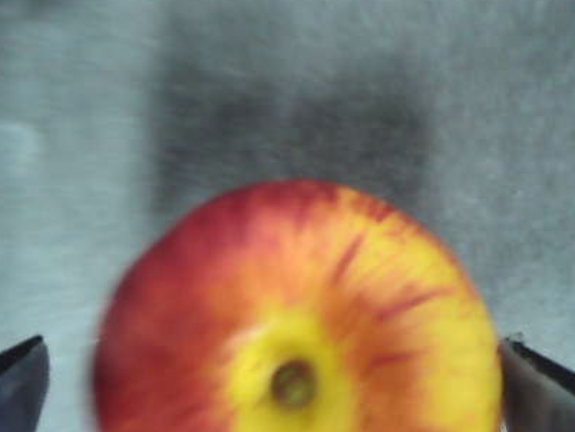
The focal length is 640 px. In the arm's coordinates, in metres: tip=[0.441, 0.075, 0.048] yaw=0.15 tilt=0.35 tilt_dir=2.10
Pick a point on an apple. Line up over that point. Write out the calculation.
Apple: pixel (297, 389)
Spot straight below the gripper: (279, 354)
Offset right in the picture ≈ 0.006 m
Offset up in the picture ≈ 0.000 m
Picture right, in the arm's axes = (cos(yaw), sin(yaw)) = (cos(0.15), sin(0.15)) = (0.989, 0.149)
Picture up, in the arm's axes = (-sin(yaw), cos(yaw)) = (-0.149, 0.989)
Move = offset right * picture right + offset up * picture up = 0.006 * (0.989, 0.149) + 0.000 * (-0.149, 0.989) = (0.006, 0.001) m
New position = tip + move = (0.441, 0.075) + (0.006, 0.001) = (0.447, 0.076) m
Distance to move = sqrt(0.006^2 + 0.001^2) = 0.006 m
Lined up before the move (within 0.02 m)? 0.006 < 0.02, so yes
